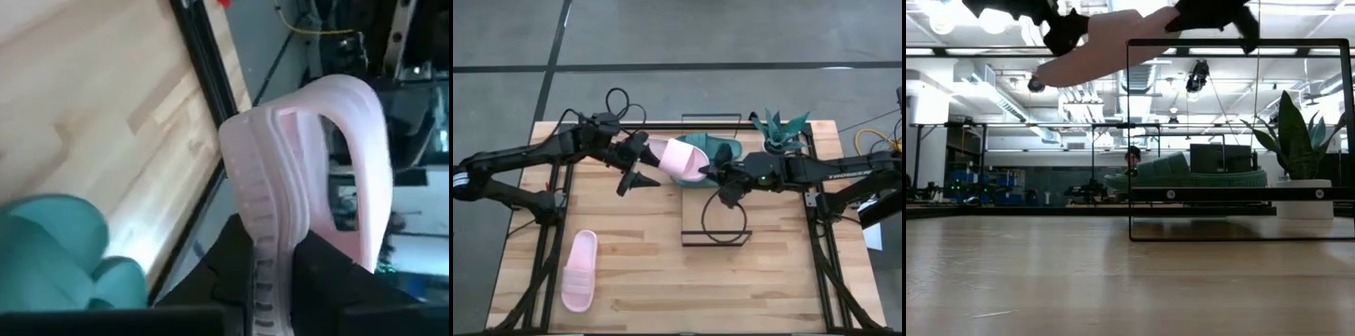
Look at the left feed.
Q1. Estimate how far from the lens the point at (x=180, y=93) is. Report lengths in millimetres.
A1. Estimated at 581 mm.

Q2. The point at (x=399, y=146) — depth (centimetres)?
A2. About 23.4 cm.

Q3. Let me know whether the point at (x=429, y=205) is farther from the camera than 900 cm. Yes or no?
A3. No.

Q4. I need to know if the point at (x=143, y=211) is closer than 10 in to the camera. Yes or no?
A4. No.

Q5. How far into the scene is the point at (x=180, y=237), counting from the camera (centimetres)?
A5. Close to 57.3 cm.

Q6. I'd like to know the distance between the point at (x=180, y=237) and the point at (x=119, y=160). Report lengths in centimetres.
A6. About 17.8 cm.

